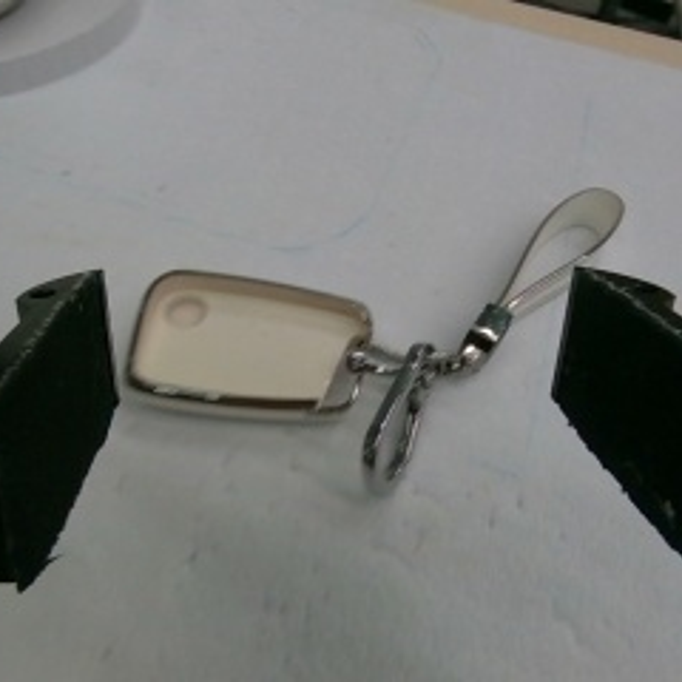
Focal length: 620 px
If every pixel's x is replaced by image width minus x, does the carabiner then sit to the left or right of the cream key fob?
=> left
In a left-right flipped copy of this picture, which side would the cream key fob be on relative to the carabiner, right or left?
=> right
